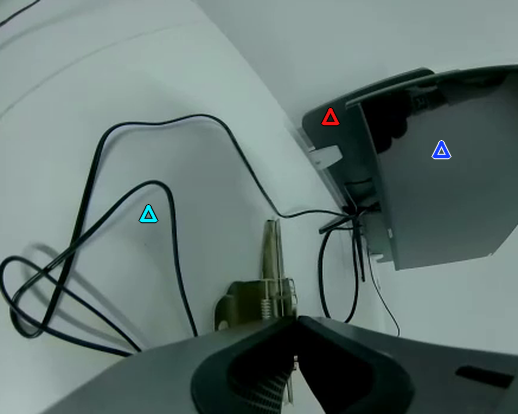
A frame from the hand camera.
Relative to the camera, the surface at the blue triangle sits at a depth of 15.4 centimetres.
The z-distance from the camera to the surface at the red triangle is 26.6 centimetres.
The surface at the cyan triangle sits 9.4 centimetres from the camera.
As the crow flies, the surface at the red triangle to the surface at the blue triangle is 17.4 centimetres.
